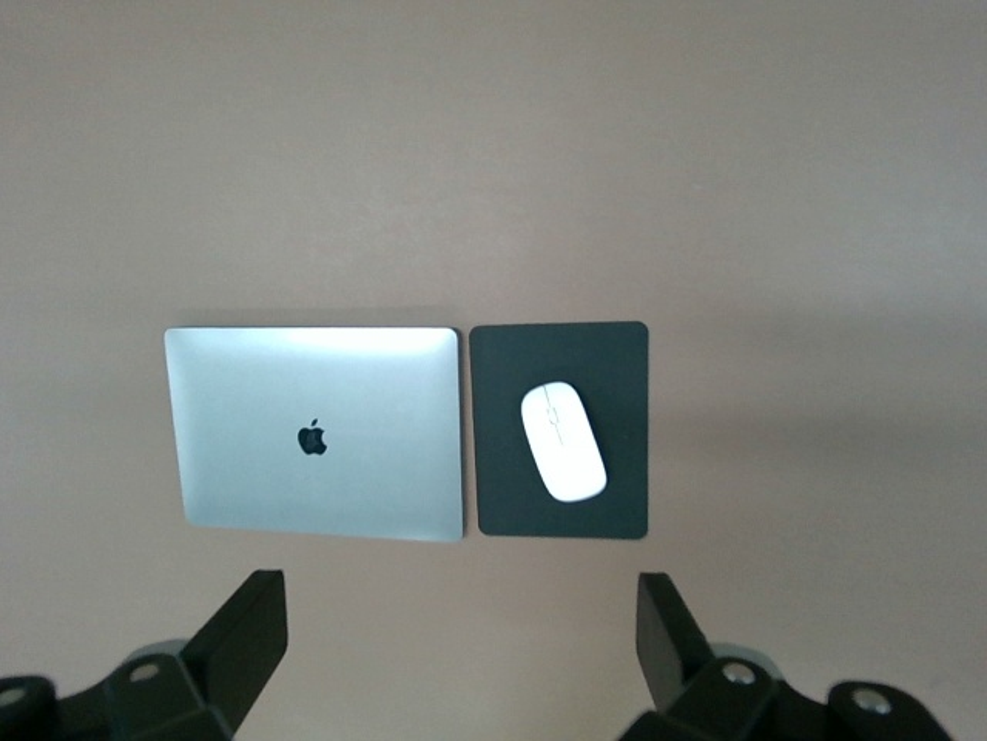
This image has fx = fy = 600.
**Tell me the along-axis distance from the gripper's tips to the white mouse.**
0.374 m

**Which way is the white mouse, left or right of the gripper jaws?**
Right

